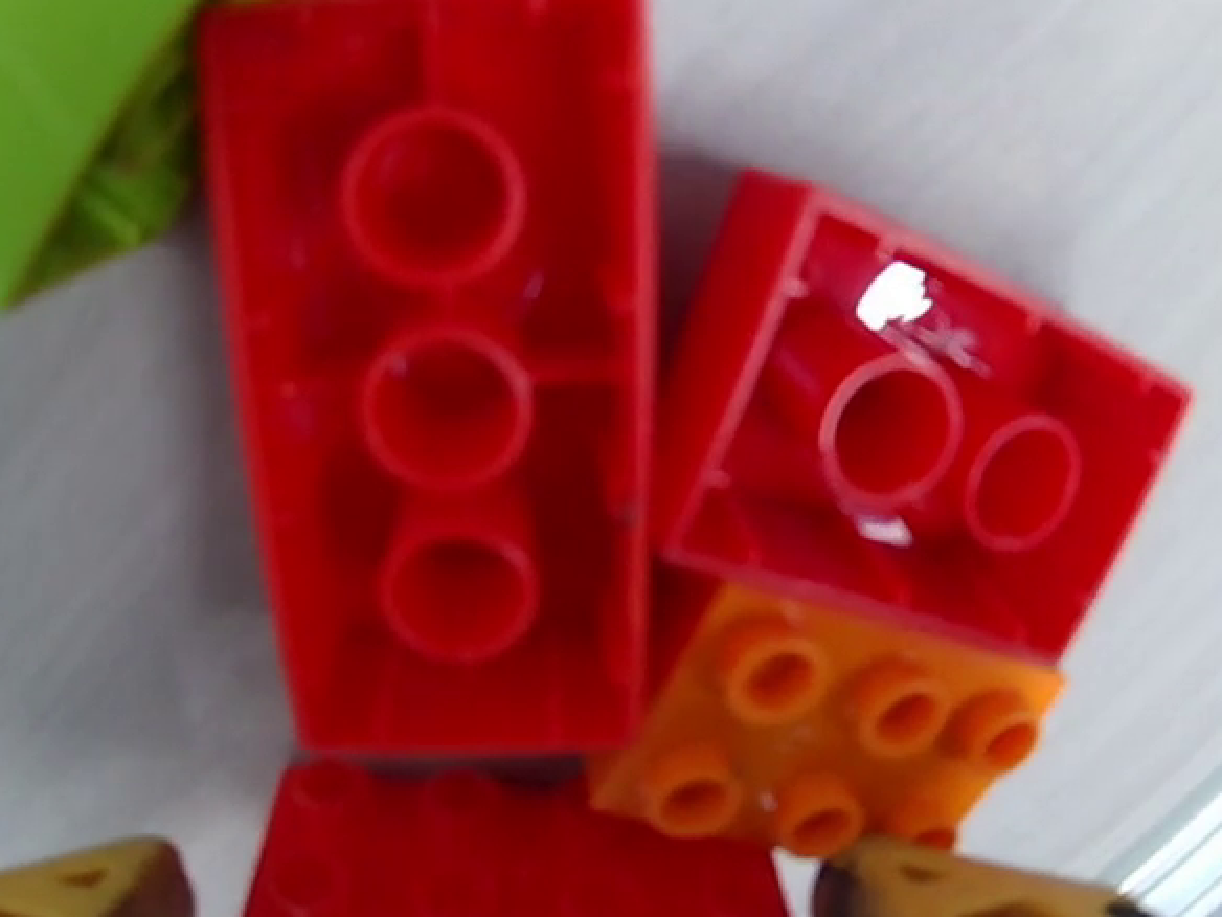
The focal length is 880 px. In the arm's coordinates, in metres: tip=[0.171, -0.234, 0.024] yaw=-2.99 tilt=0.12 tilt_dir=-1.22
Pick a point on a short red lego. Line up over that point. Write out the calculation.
Short red lego: pixel (517, 909)
Spot straight below the gripper: (504, 899)
Offset right in the image ≈ 0.001 m
Offset up in the image ≈ 0.000 m
Image right, in the arm's axes = (cos(yaw), sin(yaw)) = (cos(-2.99), sin(-2.99)) = (-0.989, -0.151)
Image up, in the arm's axes = (-sin(yaw), cos(yaw)) = (0.151, -0.989)
Move = offset right × image right + offset up × image up = 0.001 × (-0.989, -0.151) + 0.000 × (0.151, -0.989) = (-0.001, 0.000) m
Target = tip + move = (0.171, -0.234) + (-0.001, 0.000) = (0.170, -0.234) m
Distance to move = √((-0.001)² + 0.000²) = 0.001 m
Lined up before moving (within 0.02 m)? 0.001 < 0.02, so yes
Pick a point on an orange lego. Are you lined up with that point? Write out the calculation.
Orange lego: pixel (829, 733)
Spot straight below the gripper: (504, 899)
Offset right in the image ≈ 0.033 m
Offset up in the image ≈ 0.022 m
Image right, in the arm's axes = (cos(yaw), sin(yaw)) = (cos(-2.99), sin(-2.99)) = (-0.989, -0.151)
Image up, in the arm's axes = (-sin(yaw), cos(yaw)) = (0.151, -0.989)
Move = offset right × image right + offset up × image up = 0.033 × (-0.989, -0.151) + 0.022 × (0.151, -0.989) = (-0.029, -0.027) m
Target = tip + move = (0.171, -0.234) + (-0.029, -0.027) = (0.142, -0.261) m
Distance to move = √((-0.029)² + (-0.027)²) = 0.040 m
Lined up (within 0.02 m)? 0.040 ≥ 0.02, so no
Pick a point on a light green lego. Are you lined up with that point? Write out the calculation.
Light green lego: pixel (57, 61)
Spot straight below the gripper: (504, 899)
Offset right in the image ≈ -0.032 m
Offset up in the image ≈ 0.085 m
Image right, in the arm's axes = (cos(yaw), sin(yaw)) = (cos(-2.99), sin(-2.99)) = (-0.989, -0.151)
Image up, in the arm's axes = (-sin(yaw), cos(yaw)) = (0.151, -0.989)
Move = offset right × image right + offset up × image up = -0.032 × (-0.989, -0.151) + 0.085 × (0.151, -0.989) = (0.044, -0.079) m
Target = tip + move = (0.171, -0.234) + (0.044, -0.079) = (0.215, -0.313) m
Distance to move = √(0.044² + (-0.079)²) = 0.090 m
Lined up (within 0.02 m)? 0.090 ≥ 0.02, so no
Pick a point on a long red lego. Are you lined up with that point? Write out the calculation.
Long red lego: pixel (444, 367)
Spot straight below the gripper: (504, 899)
Offset right in the image ≈ -0.006 m
Offset up in the image ≈ 0.060 m
Image right, in the arm's axes = (cos(yaw), sin(yaw)) = (cos(-2.99), sin(-2.99)) = (-0.989, -0.151)
Image up, in the arm's axes = (-sin(yaw), cos(yaw)) = (0.151, -0.989)
Move = offset right × image right + offset up × image up = -0.006 × (-0.989, -0.151) + 0.060 × (0.151, -0.989) = (0.015, -0.058) m
Target = tip + move = (0.171, -0.234) + (0.015, -0.058) = (0.186, -0.292) m
Distance to move = √(0.015² + (-0.058)²) = 0.060 m
Lined up (within 0.02 m)? 0.060 ≥ 0.02, so no
